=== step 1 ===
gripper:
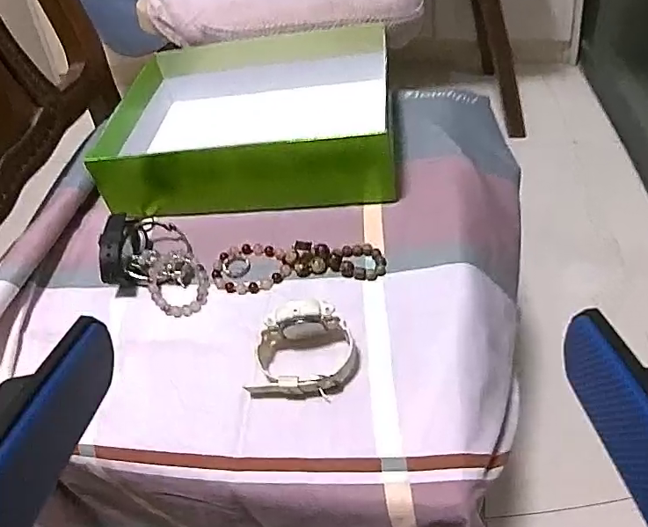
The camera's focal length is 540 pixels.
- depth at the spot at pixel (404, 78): 53 inches
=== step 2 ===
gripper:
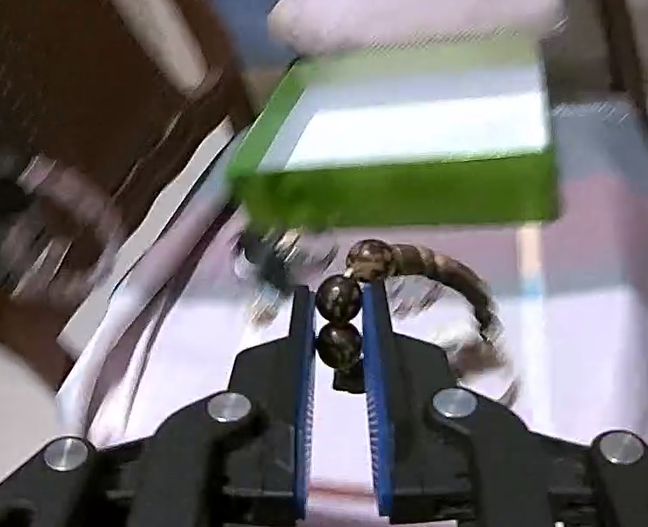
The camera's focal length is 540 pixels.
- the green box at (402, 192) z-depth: 17 inches
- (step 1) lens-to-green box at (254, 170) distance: 17 inches
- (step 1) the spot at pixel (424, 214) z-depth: 17 inches
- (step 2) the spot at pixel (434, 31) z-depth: 23 inches
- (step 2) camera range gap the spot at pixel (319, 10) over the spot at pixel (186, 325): 9 inches
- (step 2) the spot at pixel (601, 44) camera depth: 45 inches
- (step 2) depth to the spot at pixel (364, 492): 12 inches
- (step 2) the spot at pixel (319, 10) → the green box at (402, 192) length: 15 inches
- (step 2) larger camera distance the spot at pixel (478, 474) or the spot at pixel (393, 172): The spot at pixel (393, 172)
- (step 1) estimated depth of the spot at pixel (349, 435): 13 inches
